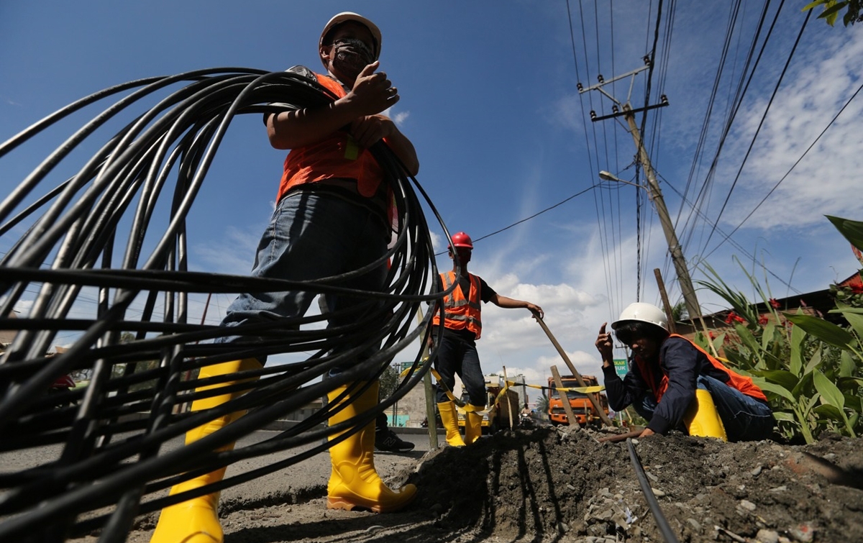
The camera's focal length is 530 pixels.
- the white hard hat at x=354, y=19_width (meters): 0.22
- estimated depth of the white hard hat at x=354, y=19 (meters): 2.12
